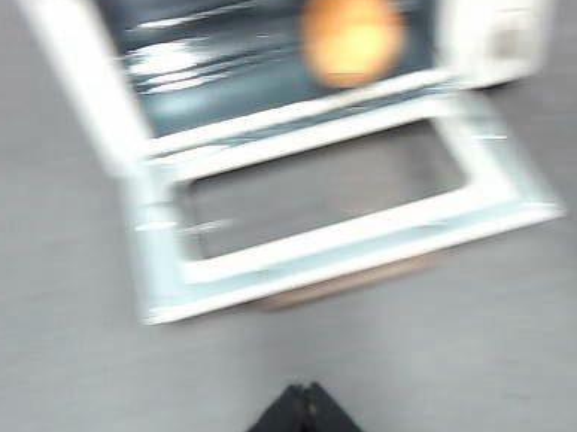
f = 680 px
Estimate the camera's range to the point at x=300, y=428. Roughly 4.2 in.
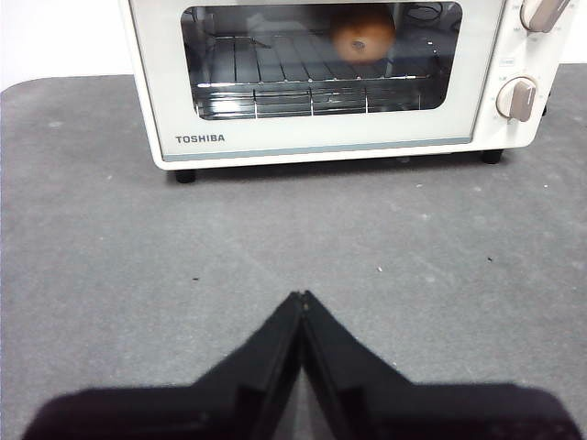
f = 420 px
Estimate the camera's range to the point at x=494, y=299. Roughly 11.1 in.
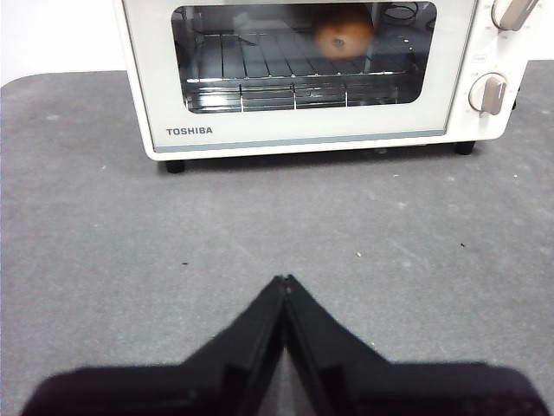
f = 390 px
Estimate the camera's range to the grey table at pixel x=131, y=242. Roughly 12.6 in.
